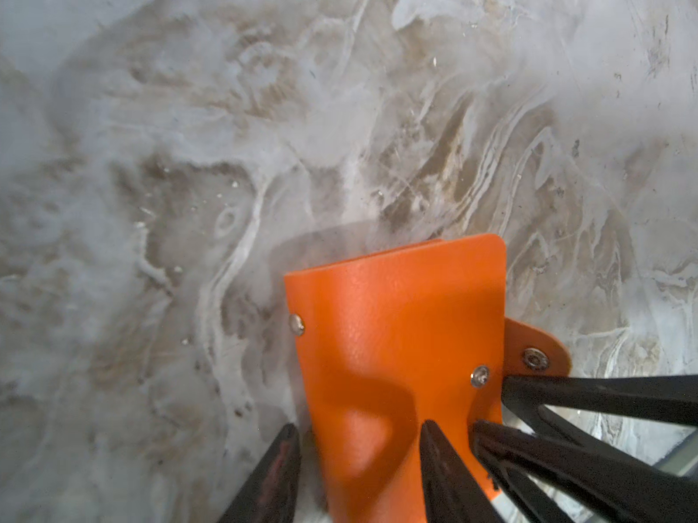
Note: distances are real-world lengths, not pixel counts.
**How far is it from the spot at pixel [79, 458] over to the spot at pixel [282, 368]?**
Estimated: 54 mm.

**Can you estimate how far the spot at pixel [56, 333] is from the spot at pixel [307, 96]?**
Close to 92 mm.

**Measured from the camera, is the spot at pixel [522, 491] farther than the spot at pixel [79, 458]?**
yes

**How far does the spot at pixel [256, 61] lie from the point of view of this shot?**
About 93 mm.

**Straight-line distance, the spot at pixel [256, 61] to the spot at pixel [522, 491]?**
They're about 158 mm apart.

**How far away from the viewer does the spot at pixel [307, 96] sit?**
100 mm, roughly.

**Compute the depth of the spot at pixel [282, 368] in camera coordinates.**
Estimated at 96 mm.

